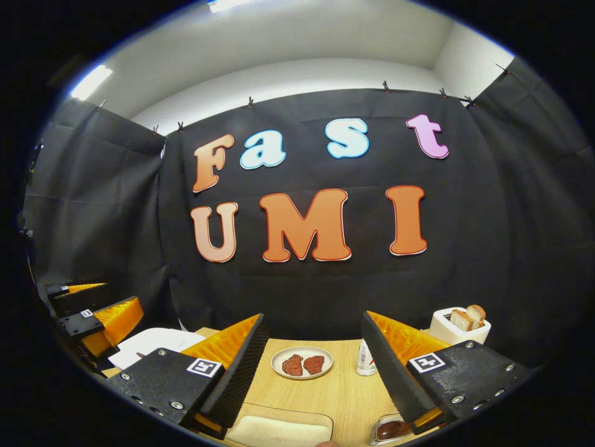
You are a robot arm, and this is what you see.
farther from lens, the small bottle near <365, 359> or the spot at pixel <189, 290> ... spot at pixel <189, 290>
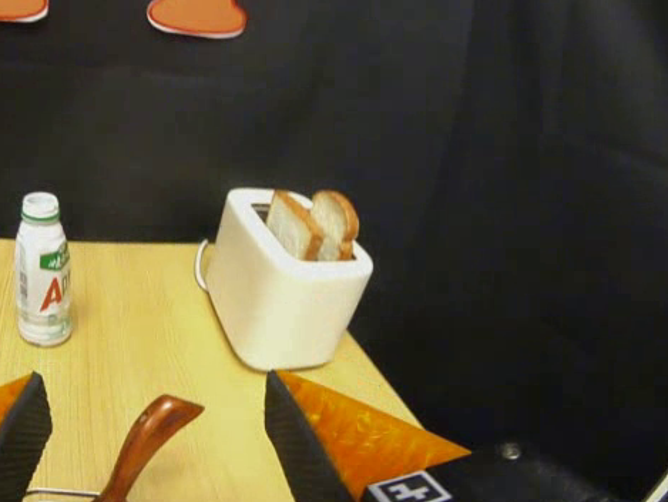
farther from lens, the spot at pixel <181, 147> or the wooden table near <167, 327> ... spot at pixel <181, 147>
